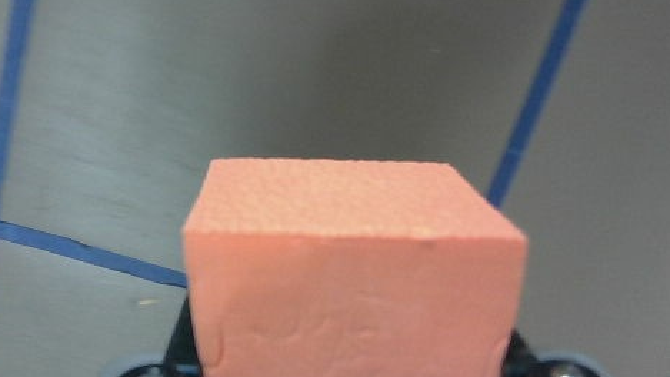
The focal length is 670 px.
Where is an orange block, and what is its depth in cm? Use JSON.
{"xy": [355, 287], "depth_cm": 11.9}
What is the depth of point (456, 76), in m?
0.314
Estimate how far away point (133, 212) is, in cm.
33.6
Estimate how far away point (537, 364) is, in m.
0.121
